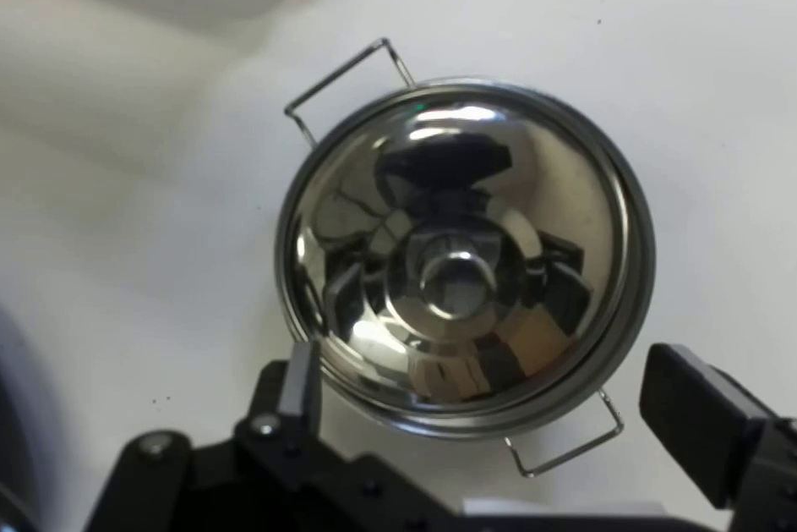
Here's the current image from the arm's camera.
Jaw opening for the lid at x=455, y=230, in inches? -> Maybe 3.7 in.
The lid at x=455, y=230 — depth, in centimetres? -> Around 17.0 cm.
